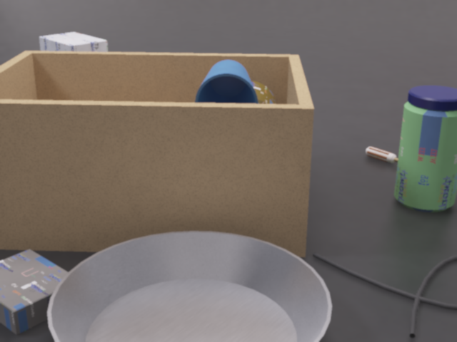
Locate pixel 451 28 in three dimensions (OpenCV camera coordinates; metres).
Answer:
(0.736, -0.472, 2.109)

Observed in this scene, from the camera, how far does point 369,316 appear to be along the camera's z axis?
0.600m

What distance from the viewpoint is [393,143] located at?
105.0 centimetres

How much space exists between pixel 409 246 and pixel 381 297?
0.117 metres

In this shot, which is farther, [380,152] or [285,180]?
[380,152]

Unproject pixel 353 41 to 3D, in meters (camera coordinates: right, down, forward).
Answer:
(0.366, -0.381, 1.877)

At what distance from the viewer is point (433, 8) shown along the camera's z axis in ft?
8.301

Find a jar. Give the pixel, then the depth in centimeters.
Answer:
(428, 149), 77.5 centimeters

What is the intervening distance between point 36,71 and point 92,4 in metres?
1.799

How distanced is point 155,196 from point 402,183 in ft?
1.075

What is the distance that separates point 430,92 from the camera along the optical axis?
781 mm

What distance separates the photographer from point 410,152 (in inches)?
31.13

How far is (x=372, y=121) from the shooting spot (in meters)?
1.161

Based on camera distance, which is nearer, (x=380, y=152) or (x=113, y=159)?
(x=113, y=159)

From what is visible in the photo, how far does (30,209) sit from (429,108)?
0.474 m

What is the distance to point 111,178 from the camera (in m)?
0.676

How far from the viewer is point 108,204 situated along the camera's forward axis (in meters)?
0.688

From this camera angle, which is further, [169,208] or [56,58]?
[56,58]
